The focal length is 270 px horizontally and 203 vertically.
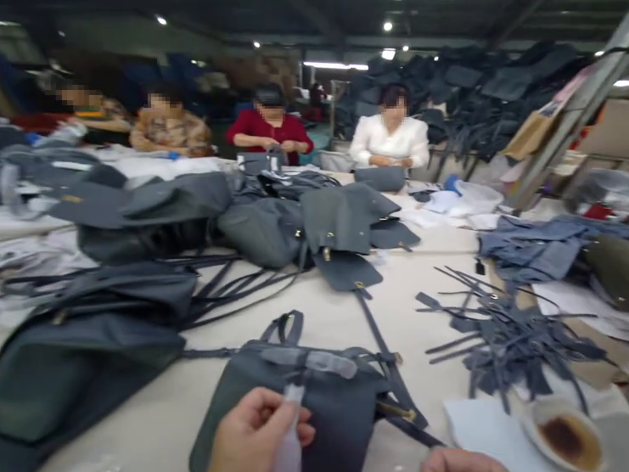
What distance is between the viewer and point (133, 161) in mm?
1585

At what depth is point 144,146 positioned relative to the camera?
5.727 feet

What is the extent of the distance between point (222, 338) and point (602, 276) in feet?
3.46

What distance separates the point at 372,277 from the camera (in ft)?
2.61

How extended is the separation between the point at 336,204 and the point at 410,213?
0.52m

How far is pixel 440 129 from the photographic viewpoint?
6.588 ft

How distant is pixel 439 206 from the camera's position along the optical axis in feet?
3.95

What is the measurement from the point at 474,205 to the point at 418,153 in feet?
1.86

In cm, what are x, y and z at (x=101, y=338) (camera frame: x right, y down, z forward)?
(-35.5, 22.8, 50.2)

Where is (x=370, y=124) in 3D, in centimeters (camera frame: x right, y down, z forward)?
(33.7, -88.1, 149.7)

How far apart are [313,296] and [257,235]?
0.28m

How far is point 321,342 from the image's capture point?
64.4 cm

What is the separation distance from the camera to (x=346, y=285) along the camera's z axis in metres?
0.77

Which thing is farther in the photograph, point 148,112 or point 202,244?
point 148,112

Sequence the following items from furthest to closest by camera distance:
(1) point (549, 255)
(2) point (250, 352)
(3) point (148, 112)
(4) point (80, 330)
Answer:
(3) point (148, 112) > (1) point (549, 255) > (4) point (80, 330) > (2) point (250, 352)

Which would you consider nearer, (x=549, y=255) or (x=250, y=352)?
(x=250, y=352)

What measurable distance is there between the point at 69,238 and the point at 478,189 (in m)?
1.63

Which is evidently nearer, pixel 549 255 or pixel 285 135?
pixel 549 255

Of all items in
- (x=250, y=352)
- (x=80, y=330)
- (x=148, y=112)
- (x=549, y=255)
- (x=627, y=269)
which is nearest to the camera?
(x=250, y=352)

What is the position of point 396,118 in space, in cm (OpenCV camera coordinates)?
(45.3, -85.4, 137.3)

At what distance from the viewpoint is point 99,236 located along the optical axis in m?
0.77

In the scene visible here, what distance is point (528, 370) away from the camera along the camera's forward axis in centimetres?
54.0

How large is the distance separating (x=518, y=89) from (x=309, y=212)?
2.00 meters
